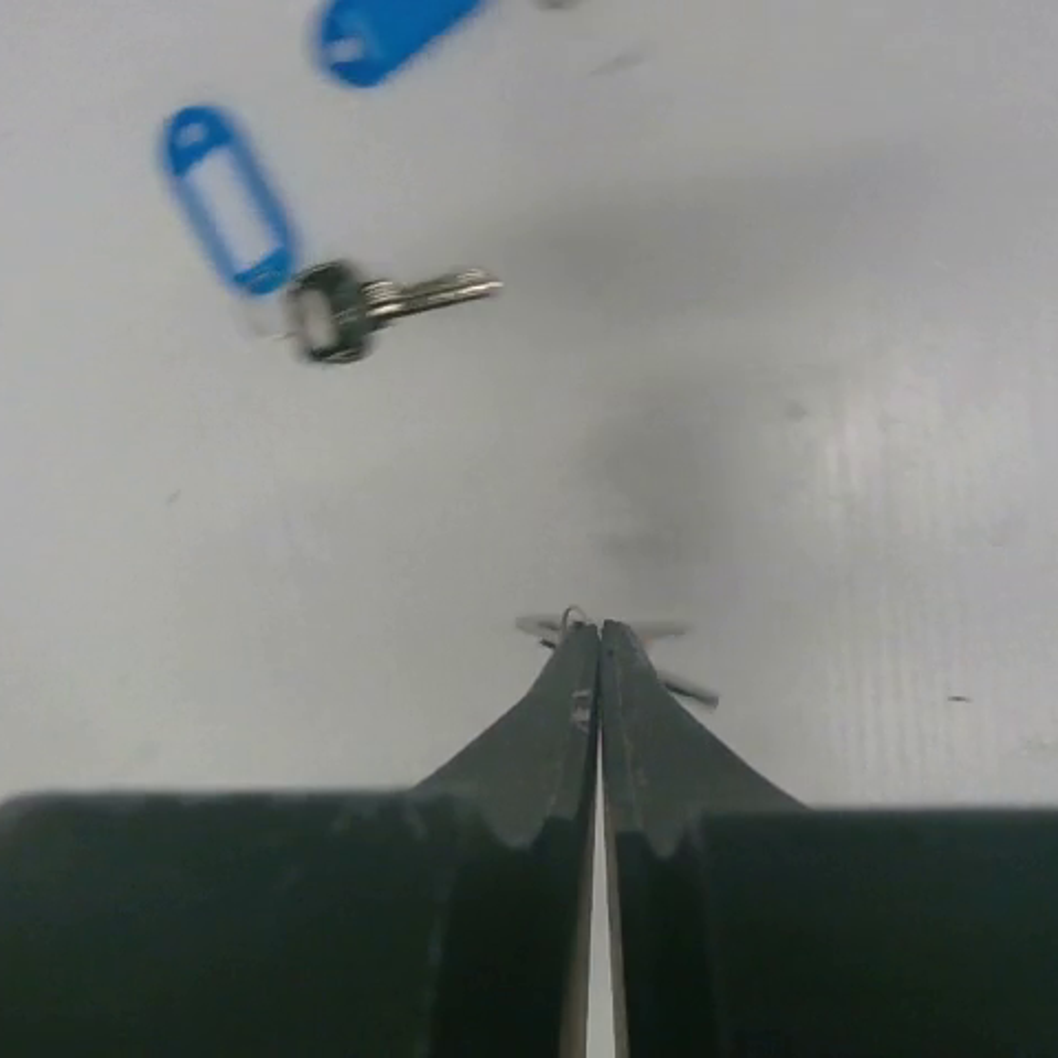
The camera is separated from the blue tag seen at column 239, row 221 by 21.8cm.
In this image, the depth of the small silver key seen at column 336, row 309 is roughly 21.9cm.
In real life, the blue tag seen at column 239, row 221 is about 5.0cm long.
